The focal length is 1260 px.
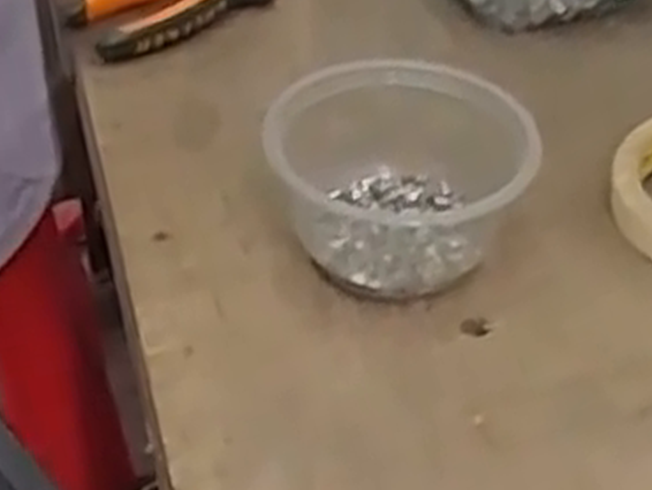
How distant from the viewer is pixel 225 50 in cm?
67.9

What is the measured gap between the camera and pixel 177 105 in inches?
25.19

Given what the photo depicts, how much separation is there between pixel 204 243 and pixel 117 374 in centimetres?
92.0

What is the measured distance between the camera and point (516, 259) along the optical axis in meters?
0.560

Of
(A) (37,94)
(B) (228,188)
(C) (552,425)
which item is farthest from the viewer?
(A) (37,94)

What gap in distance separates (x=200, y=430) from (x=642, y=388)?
7.00 inches

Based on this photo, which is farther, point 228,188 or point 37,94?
point 37,94

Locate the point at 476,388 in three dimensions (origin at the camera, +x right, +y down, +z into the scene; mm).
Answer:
(61, 58, 510)

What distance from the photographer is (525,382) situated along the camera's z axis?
512 mm

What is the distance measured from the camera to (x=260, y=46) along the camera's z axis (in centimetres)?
66.9

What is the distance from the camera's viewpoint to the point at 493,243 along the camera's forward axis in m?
0.560

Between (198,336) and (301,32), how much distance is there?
0.717ft

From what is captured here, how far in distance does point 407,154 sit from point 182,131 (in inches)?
4.65

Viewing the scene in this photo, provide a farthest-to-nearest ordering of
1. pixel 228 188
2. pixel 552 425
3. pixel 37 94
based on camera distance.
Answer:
1. pixel 37 94
2. pixel 228 188
3. pixel 552 425

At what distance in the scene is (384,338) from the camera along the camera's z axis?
533 millimetres

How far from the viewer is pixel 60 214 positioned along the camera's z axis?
4.899 feet

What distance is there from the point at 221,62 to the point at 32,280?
3.070ft

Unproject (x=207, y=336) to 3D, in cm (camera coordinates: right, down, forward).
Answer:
(-4.9, 3.8, 52.7)

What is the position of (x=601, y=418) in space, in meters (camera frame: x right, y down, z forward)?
(0.109, 0.068, 0.496)

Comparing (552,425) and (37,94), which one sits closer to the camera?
(552,425)

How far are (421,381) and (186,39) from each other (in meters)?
0.264

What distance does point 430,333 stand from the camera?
0.535 m
